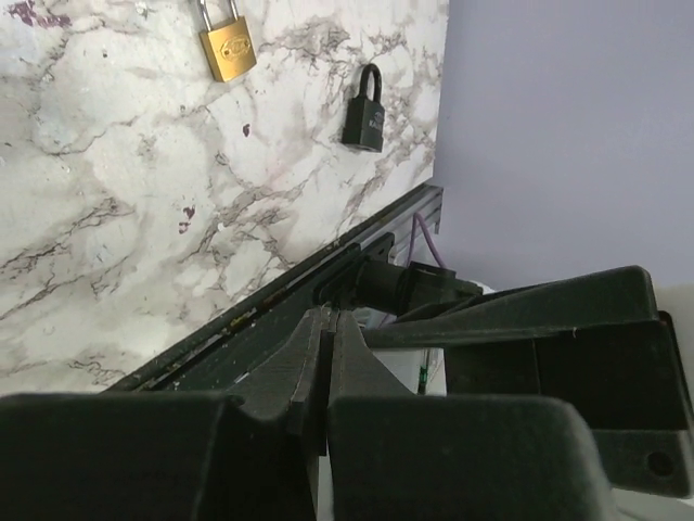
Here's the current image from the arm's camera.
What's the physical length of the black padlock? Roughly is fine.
9 centimeters
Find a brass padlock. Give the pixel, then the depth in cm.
x=228, y=43, 28 centimeters
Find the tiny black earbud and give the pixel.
can't see any tiny black earbud
